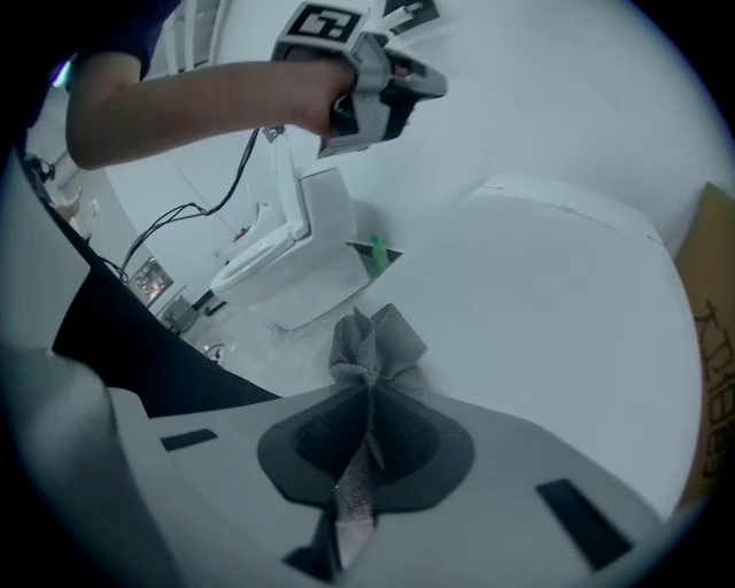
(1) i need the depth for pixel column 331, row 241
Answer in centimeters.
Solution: 75.5 centimeters
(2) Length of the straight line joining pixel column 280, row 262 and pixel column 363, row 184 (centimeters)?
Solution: 60.5 centimeters
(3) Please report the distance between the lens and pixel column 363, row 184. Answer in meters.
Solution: 0.861 meters
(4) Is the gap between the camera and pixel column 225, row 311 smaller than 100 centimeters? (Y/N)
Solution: N
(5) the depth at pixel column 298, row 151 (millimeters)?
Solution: 1031 millimeters
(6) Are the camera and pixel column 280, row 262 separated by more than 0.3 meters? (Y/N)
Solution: Y
